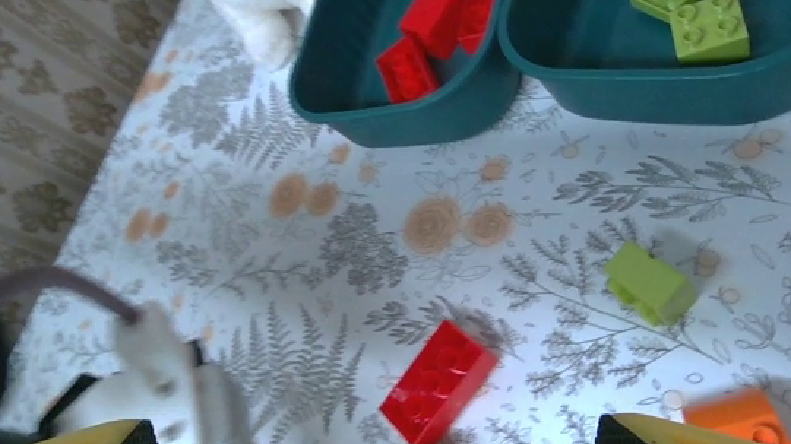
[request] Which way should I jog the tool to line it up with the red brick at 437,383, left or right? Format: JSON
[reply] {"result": "right"}
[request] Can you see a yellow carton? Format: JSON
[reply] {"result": false}
